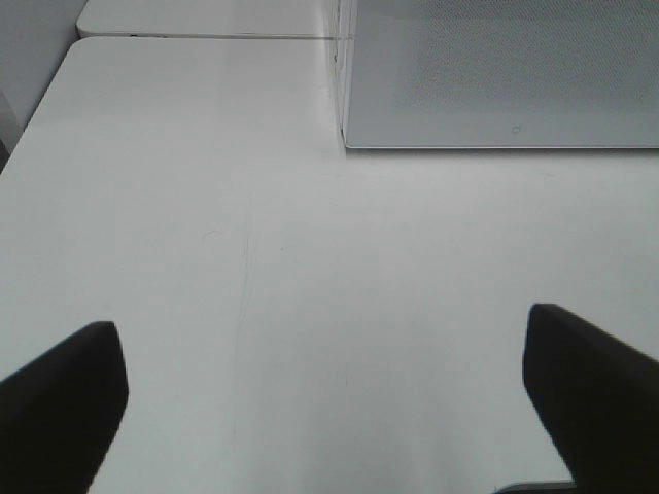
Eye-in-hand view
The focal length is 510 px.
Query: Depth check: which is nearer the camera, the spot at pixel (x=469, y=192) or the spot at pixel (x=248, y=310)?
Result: the spot at pixel (x=248, y=310)
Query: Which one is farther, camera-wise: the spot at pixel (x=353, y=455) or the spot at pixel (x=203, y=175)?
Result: the spot at pixel (x=203, y=175)
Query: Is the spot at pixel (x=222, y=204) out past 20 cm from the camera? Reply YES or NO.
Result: YES
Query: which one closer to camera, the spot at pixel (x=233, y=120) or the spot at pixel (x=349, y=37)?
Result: the spot at pixel (x=349, y=37)
